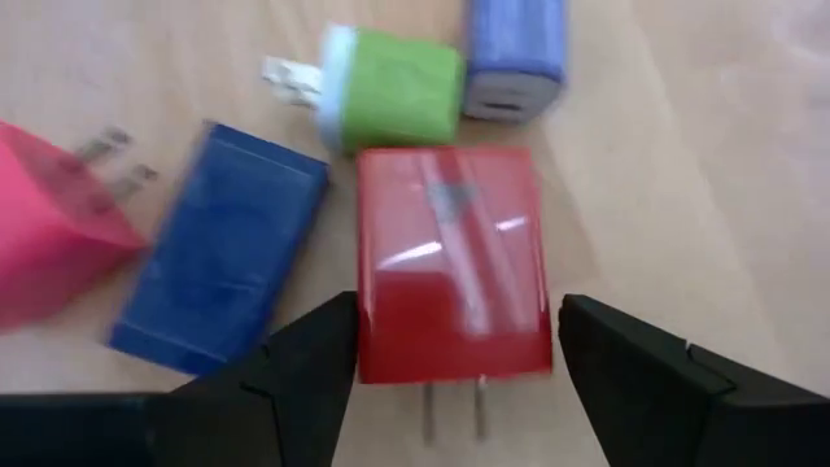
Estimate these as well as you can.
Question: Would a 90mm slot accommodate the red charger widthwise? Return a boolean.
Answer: true

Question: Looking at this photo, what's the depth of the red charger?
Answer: Approximately 93mm.

